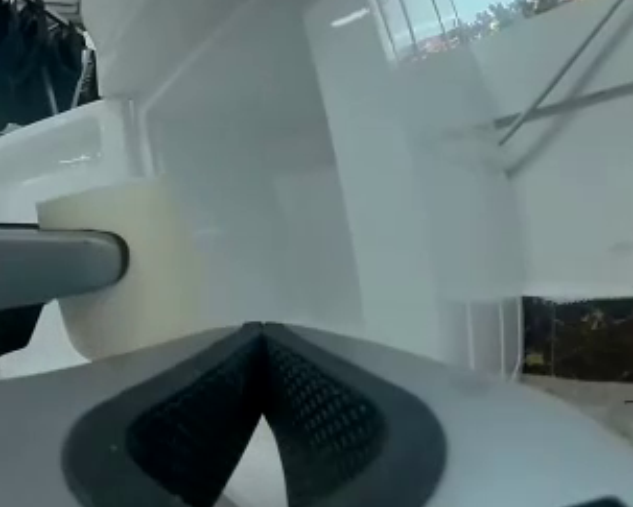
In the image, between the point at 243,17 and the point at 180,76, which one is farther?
the point at 180,76

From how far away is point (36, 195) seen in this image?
0.32m

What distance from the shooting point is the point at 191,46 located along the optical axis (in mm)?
196

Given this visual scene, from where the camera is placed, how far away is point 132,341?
135mm

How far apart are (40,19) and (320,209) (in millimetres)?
931

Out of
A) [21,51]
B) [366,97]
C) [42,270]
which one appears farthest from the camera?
[21,51]

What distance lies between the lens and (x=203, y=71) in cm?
21.8

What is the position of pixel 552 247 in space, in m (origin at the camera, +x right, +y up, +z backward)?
(0.252, -0.004, -0.312)

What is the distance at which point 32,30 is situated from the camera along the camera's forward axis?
47.6cm

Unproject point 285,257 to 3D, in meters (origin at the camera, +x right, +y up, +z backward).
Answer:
(-0.041, -0.006, -0.426)

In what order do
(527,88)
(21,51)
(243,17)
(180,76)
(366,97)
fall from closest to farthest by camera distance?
(366,97) < (243,17) < (180,76) < (527,88) < (21,51)

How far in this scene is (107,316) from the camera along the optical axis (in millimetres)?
129

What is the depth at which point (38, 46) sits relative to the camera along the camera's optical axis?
0.51 meters

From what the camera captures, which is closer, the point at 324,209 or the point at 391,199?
the point at 391,199

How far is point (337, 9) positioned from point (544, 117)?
275 millimetres

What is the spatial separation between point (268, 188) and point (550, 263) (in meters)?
0.34

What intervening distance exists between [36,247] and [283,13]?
17.6 cm

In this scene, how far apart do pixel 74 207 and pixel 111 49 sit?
19.6 centimetres

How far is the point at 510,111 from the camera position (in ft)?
0.95

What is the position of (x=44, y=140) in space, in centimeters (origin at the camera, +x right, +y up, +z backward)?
(-33.1, 12.4, -28.1)

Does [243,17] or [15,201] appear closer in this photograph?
[243,17]

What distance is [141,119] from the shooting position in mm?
280

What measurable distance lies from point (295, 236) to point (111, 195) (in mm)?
295
